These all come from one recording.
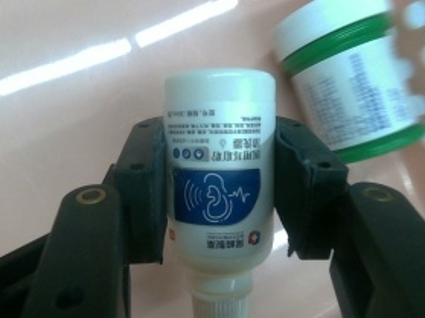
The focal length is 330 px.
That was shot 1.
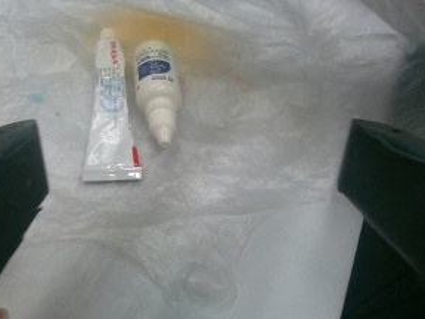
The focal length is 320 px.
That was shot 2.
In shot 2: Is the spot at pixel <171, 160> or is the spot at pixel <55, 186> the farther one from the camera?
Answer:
the spot at pixel <171, 160>
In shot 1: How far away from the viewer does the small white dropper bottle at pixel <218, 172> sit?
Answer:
approx. 4 inches
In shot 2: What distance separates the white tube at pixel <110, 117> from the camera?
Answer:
approx. 8 inches
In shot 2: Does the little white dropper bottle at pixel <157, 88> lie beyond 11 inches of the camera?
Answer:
no
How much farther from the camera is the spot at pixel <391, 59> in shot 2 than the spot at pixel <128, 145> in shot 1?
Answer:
7 inches
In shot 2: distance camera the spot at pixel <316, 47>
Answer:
approx. 12 inches
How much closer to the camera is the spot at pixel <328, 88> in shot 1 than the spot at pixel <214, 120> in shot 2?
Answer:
4 inches
